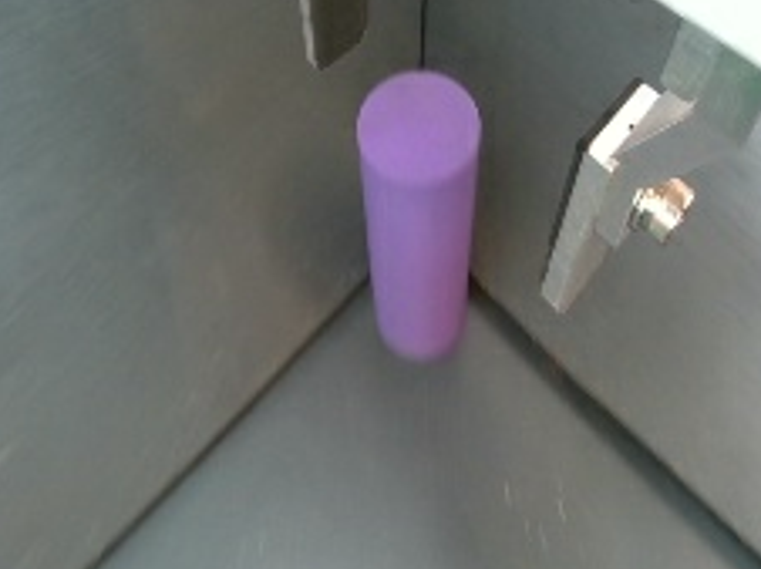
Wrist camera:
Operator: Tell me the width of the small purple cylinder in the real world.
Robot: around 44 mm
